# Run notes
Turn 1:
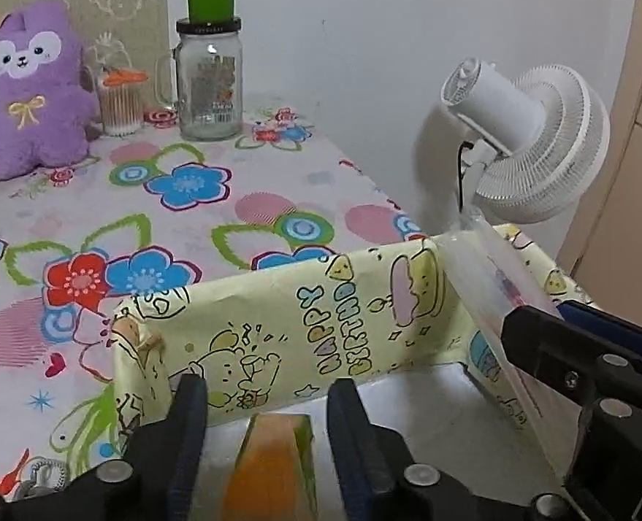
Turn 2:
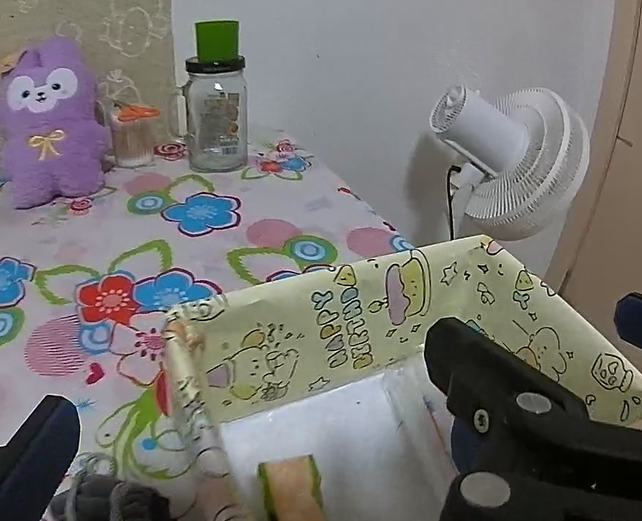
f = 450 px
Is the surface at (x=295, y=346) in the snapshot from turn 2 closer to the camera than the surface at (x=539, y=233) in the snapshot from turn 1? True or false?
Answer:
True.
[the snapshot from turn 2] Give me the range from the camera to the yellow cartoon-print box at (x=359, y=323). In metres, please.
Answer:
0.242
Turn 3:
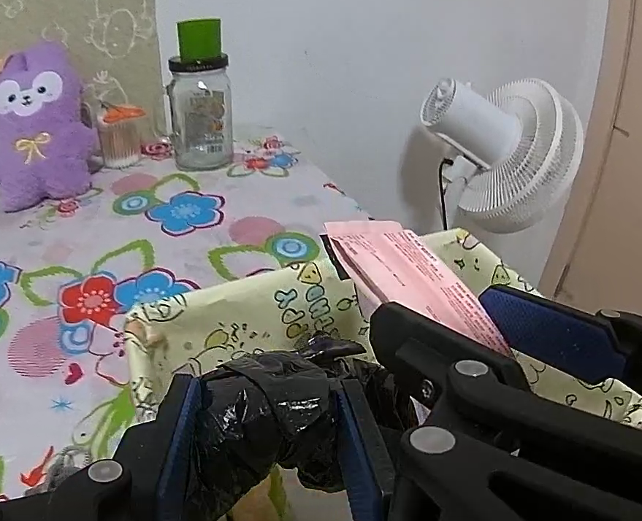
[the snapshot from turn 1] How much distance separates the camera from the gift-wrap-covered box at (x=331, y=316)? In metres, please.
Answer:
0.190
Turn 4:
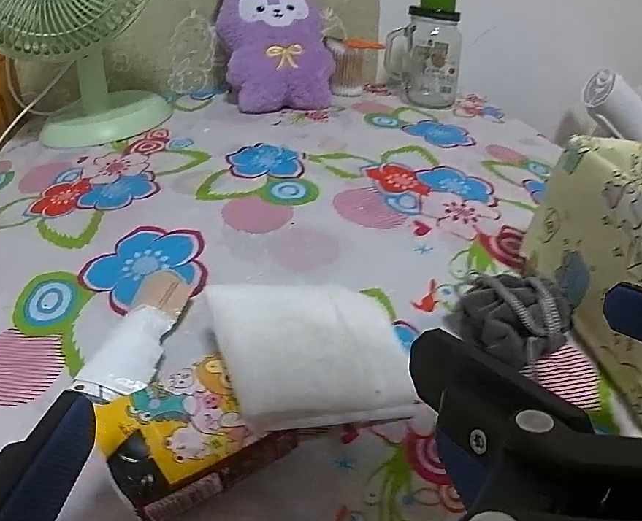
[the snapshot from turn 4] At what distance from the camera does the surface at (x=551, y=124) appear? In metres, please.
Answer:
0.838
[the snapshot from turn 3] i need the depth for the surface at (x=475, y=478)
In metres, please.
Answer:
0.053
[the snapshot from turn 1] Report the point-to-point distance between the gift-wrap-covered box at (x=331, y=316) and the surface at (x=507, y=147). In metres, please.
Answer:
0.591
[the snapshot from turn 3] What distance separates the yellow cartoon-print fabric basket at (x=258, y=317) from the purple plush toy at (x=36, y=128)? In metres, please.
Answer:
0.410
